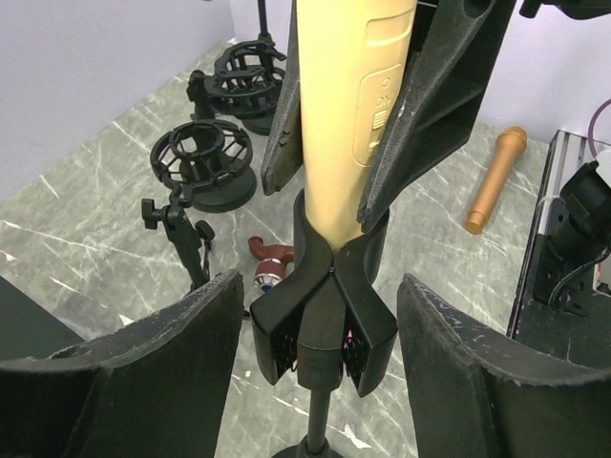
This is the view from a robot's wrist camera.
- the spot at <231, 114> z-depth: 47.4 cm
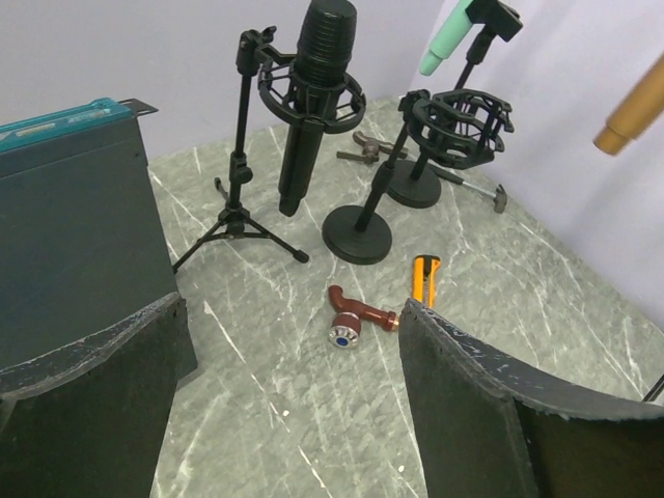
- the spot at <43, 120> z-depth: 30.3 cm
